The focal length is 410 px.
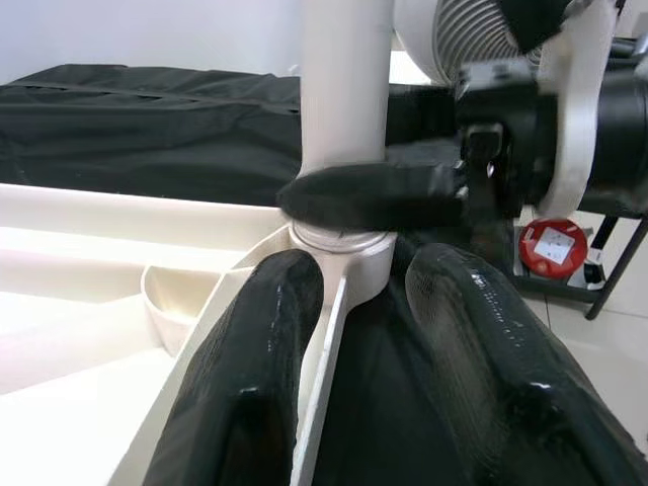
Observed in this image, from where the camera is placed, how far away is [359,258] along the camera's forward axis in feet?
0.685

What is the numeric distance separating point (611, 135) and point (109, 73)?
2.039 feet

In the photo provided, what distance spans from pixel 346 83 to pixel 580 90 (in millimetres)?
84

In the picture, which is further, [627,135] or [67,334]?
[67,334]

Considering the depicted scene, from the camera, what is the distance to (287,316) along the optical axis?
70 mm

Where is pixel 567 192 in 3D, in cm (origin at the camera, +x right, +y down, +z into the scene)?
(8.0, -1.6, 13.5)

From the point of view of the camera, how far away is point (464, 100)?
136 mm

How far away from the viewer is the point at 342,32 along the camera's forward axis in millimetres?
161

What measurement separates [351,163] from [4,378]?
0.619 ft

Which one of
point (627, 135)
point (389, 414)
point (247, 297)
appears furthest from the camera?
point (389, 414)

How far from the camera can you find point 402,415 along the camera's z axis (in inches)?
7.17

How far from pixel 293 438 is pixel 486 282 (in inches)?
1.65

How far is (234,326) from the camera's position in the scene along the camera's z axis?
2.58 inches

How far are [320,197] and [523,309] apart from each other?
10.7 centimetres

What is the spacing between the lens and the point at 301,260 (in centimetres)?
9.4

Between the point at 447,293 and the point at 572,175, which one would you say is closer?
the point at 447,293

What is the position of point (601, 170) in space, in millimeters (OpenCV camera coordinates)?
(90, -23, 133)

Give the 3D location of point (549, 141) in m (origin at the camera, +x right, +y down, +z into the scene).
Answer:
(0.073, -0.033, 0.133)

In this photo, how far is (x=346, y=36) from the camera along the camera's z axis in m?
0.162

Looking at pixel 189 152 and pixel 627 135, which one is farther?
pixel 189 152

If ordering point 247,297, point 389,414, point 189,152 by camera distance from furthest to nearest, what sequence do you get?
point 189,152 > point 389,414 > point 247,297

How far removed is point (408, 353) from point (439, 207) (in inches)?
3.78

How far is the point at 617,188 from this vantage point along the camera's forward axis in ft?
0.448
